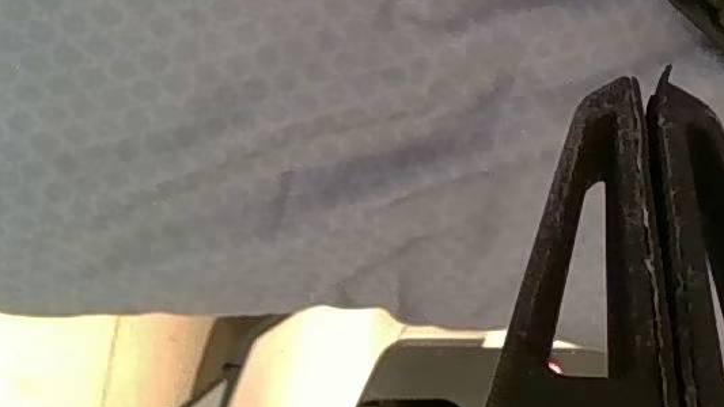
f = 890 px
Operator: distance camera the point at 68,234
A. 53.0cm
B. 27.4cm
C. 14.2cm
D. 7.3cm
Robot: B.
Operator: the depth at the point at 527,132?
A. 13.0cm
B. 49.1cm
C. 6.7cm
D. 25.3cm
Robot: D.
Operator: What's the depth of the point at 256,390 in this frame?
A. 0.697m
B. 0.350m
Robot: A.
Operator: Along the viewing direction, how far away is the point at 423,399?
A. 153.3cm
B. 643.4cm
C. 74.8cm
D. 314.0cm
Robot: C.
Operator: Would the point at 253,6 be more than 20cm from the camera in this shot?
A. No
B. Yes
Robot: B.
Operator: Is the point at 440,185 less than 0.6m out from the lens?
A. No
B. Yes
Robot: B.
